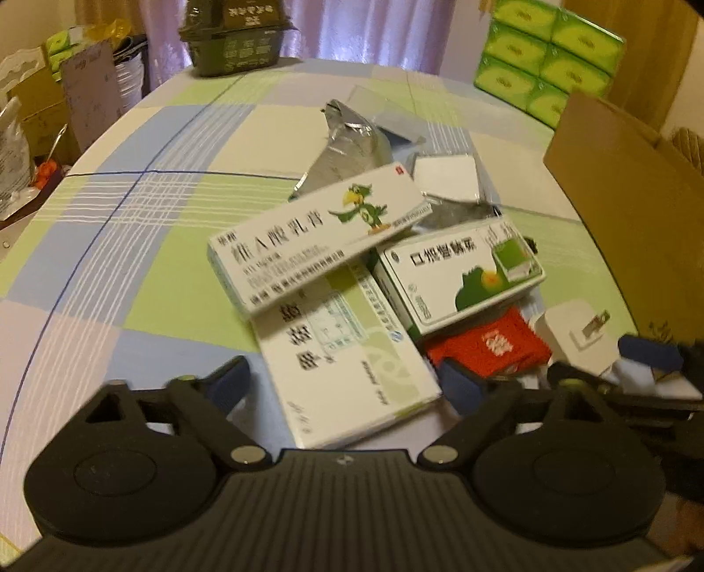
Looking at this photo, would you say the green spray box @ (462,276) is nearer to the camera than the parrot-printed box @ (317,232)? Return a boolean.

false

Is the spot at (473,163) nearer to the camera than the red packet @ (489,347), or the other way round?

the red packet @ (489,347)

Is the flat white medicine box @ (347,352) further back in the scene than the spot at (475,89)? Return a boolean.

false

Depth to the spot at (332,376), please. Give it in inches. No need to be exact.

roughly 6 in

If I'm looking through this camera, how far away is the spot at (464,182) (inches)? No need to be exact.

roughly 10 in

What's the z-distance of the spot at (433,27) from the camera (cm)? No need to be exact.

roughly 108 cm

